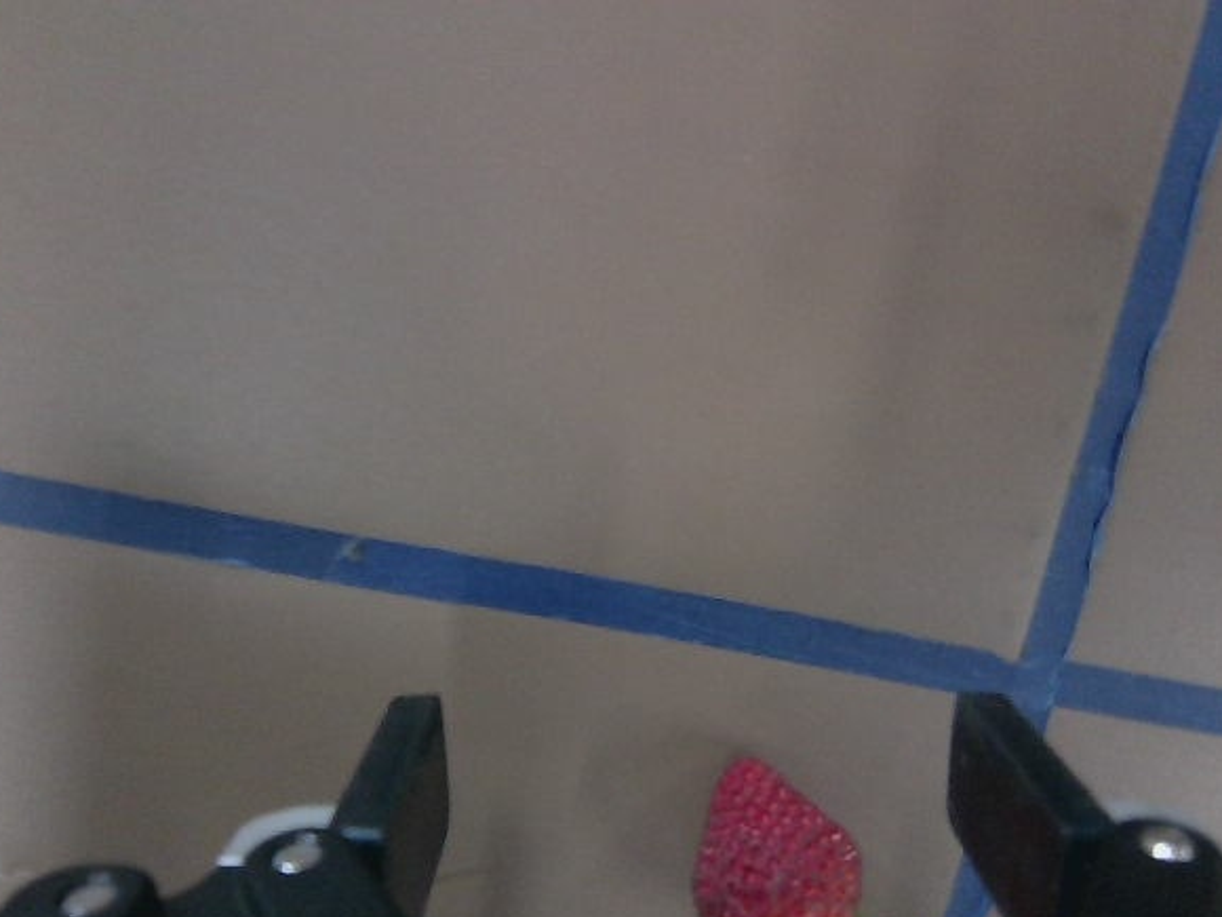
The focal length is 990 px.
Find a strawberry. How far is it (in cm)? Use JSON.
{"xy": [780, 865], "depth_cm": 17.8}
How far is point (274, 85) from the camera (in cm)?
17.4
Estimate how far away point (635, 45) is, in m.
0.177
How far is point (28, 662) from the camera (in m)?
0.185
